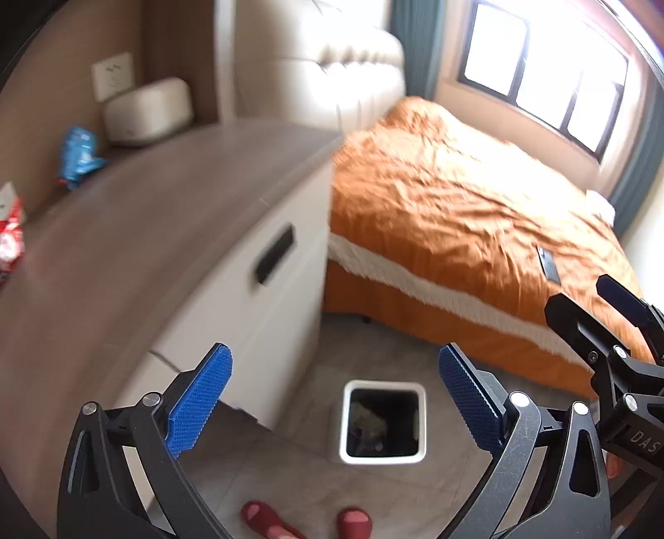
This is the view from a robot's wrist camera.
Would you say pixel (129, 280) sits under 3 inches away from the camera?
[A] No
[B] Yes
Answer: A
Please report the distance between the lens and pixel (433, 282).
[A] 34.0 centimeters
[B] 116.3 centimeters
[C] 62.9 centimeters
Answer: C
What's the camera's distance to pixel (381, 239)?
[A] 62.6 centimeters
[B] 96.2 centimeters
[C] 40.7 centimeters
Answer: A
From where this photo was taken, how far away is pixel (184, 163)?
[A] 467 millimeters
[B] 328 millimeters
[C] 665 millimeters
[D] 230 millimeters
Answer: D
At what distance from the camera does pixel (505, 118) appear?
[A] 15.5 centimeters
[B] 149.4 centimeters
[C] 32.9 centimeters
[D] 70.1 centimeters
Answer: B
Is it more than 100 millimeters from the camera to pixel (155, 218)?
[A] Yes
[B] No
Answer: A
